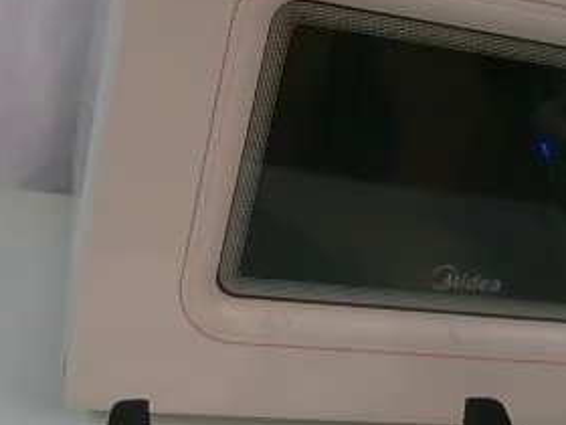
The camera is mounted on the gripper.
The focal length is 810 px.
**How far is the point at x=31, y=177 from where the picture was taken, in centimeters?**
approx. 62.8 cm

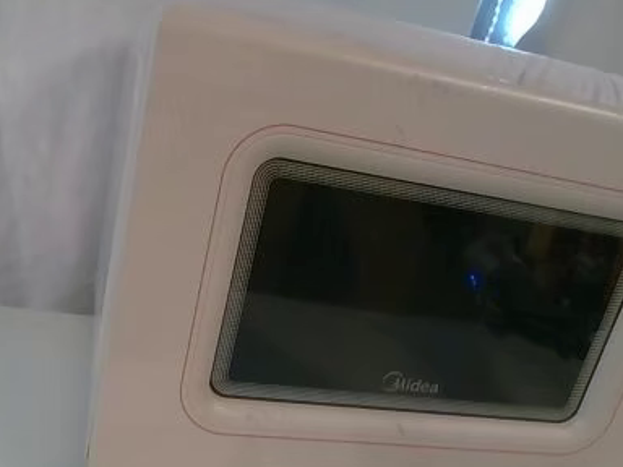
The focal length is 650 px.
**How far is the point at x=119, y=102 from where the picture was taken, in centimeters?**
approx. 57.6 cm

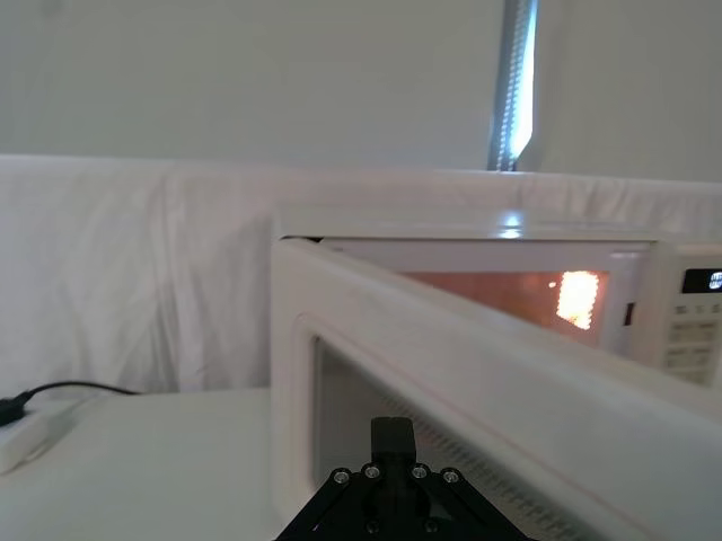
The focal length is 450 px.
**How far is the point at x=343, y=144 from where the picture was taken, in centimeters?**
approx. 86.3 cm

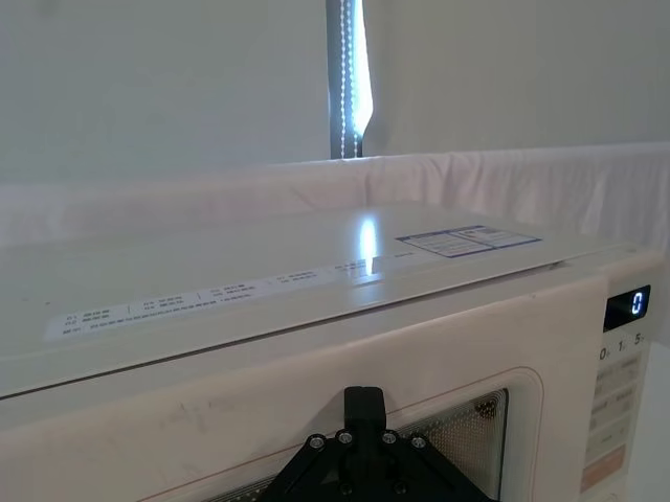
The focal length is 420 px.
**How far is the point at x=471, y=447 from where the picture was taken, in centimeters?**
approx. 22.1 cm

